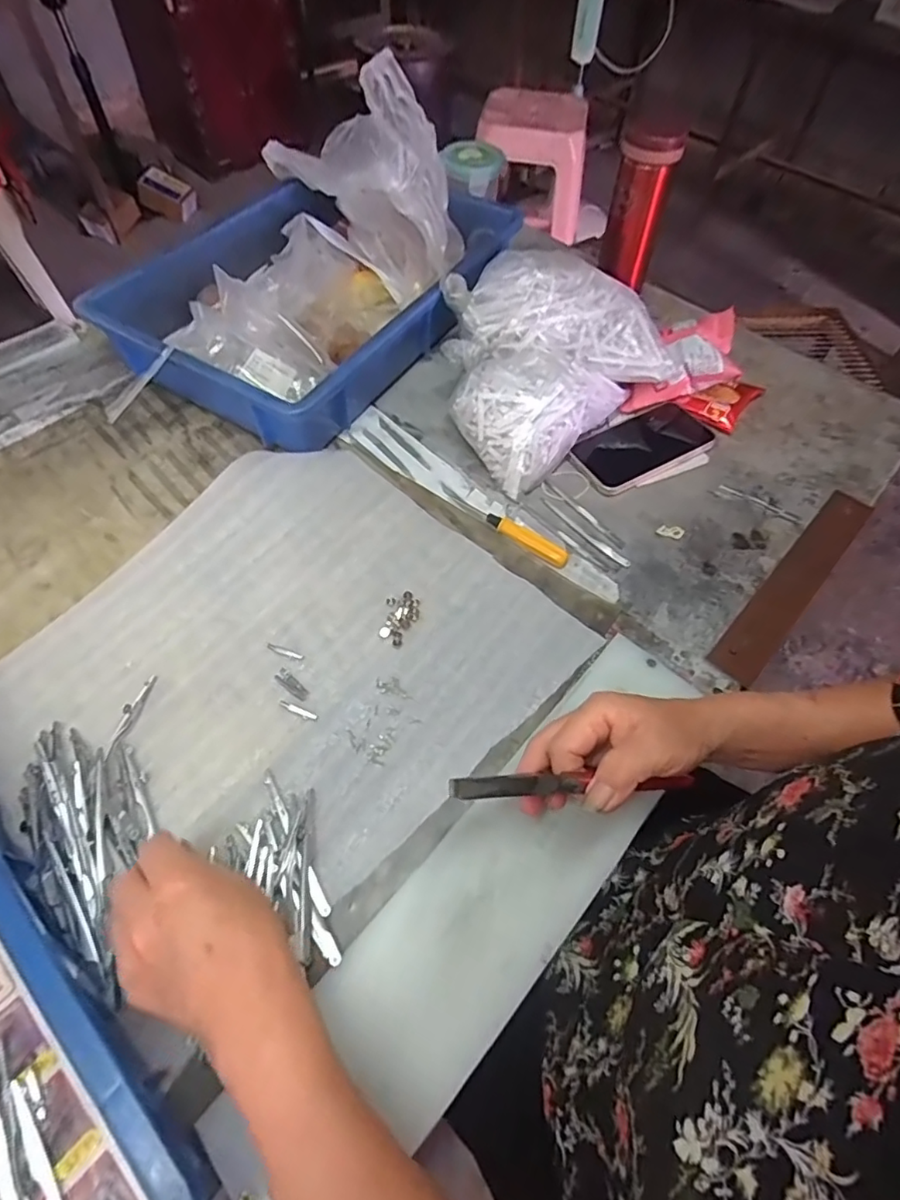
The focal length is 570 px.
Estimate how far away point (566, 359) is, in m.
0.526
